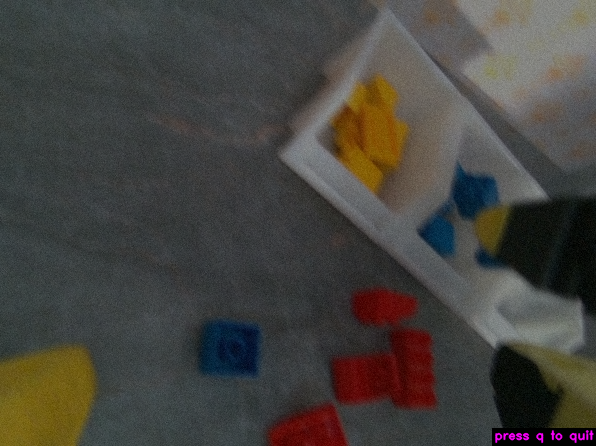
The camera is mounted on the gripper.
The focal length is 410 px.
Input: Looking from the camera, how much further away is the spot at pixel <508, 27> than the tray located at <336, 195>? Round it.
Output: 0.23 m
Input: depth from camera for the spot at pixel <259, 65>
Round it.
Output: 0.36 m
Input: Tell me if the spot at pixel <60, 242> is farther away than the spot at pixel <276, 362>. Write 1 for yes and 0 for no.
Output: 0
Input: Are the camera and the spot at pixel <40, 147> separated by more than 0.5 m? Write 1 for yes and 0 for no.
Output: 0
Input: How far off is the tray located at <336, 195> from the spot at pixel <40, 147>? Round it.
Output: 0.21 m
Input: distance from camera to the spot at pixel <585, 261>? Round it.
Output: 0.23 m
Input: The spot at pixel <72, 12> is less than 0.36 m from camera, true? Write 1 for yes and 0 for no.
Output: 1
